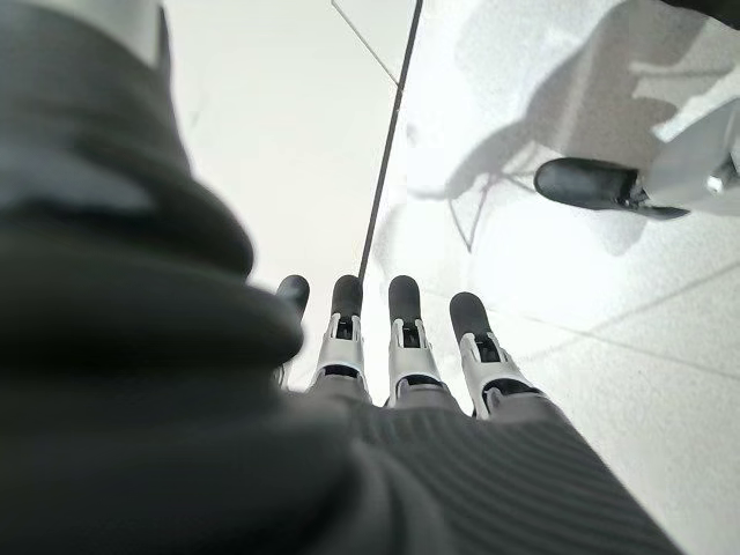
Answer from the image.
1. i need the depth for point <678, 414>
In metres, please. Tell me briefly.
I'd say 0.465 m.
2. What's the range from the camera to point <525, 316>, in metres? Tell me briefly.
0.540 m or so.
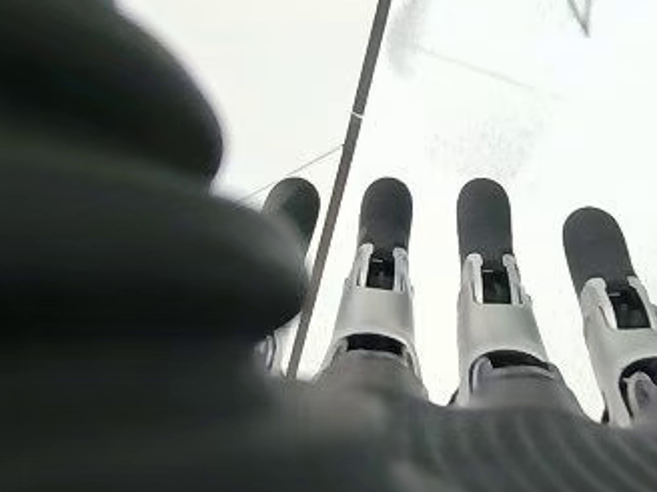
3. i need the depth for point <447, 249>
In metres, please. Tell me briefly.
I'd say 0.664 m.
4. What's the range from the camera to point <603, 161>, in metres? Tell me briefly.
0.570 m or so.
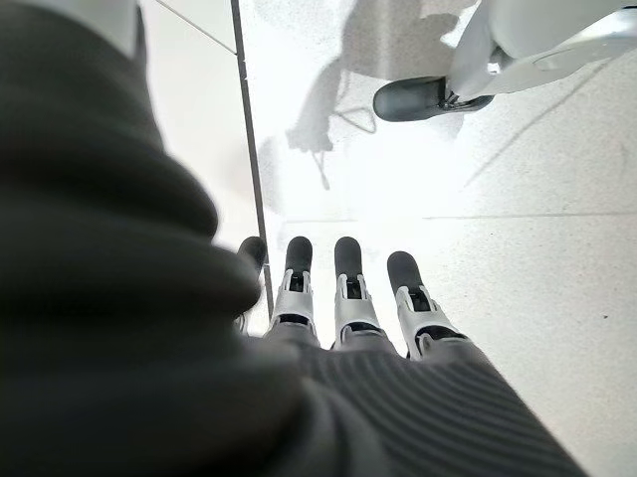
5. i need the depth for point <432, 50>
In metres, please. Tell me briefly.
I'd say 0.491 m.
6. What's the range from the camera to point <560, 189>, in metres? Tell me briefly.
0.490 m or so.
